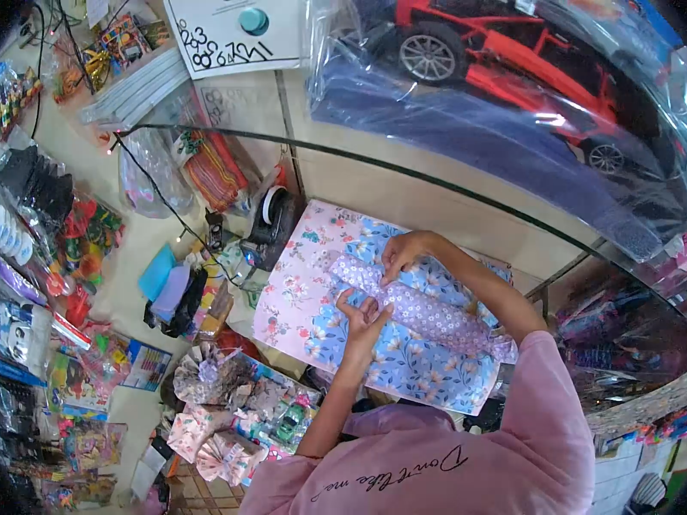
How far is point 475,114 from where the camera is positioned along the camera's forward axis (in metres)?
0.098

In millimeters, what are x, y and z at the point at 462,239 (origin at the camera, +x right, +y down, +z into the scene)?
(259, -38, 536)

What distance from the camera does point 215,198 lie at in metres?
0.540

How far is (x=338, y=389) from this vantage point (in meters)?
0.370

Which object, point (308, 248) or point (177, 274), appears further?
point (177, 274)

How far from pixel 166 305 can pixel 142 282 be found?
143mm

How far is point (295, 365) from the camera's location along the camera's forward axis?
0.987 meters

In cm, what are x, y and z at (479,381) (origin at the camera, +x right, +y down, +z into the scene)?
(26.9, 24.7, 43.0)

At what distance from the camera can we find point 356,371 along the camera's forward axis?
383 mm

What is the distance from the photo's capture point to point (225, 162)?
16.95 inches

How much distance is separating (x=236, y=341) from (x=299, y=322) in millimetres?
655

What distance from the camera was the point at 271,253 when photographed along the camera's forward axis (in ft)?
1.717

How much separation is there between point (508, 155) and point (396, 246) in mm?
397

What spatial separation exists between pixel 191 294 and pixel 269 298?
63.1 cm

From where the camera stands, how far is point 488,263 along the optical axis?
0.529 m

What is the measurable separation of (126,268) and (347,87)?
3.318ft

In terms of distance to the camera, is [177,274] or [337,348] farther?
[177,274]

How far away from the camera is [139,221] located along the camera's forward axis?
698 mm

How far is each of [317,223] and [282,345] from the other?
0.902ft

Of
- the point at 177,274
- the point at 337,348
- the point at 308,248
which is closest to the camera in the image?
the point at 337,348

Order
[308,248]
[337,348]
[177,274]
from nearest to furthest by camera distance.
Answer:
[337,348] → [308,248] → [177,274]

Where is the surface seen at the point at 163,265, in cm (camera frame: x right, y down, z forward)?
(-78.2, 3.5, 95.1)
